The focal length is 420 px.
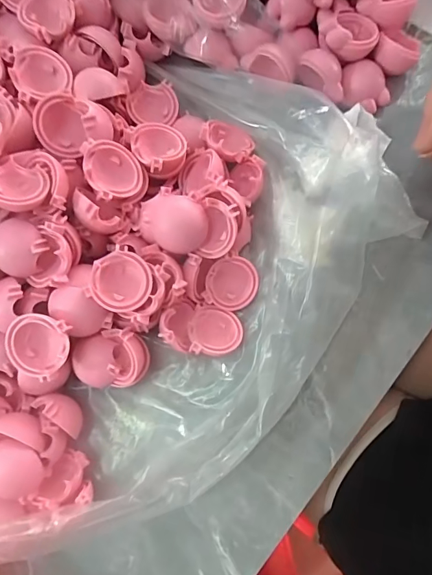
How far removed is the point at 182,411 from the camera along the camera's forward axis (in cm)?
22.7

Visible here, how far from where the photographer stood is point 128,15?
0.847 feet

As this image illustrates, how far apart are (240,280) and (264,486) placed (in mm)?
113

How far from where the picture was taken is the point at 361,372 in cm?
22.5

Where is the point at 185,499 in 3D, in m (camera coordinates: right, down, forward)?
(-0.015, 0.108, 0.204)

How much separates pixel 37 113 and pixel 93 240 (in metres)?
0.066

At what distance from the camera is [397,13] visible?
24.4cm

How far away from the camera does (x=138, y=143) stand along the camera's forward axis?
0.237m

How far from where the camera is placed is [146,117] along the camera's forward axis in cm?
26.0

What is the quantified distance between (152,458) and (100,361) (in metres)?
0.059

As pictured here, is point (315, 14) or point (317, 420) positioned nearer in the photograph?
point (317, 420)

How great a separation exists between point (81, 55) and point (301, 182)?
5.54 inches

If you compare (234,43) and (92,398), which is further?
(234,43)

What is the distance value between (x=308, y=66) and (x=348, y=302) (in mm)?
136

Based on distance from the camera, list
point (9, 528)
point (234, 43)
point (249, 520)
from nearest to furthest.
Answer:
1. point (9, 528)
2. point (249, 520)
3. point (234, 43)

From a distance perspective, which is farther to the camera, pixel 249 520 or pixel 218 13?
pixel 218 13

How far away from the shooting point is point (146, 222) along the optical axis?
0.718 ft

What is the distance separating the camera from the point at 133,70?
0.820ft

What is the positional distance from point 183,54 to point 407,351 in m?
0.218

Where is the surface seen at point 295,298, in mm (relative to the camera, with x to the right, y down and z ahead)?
(41, 7, 209)

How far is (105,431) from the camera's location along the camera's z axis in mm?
231

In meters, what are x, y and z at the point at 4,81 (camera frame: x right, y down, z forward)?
(-0.109, -0.106, 0.233)

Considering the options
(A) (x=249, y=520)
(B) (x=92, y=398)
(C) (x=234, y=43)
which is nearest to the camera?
(A) (x=249, y=520)
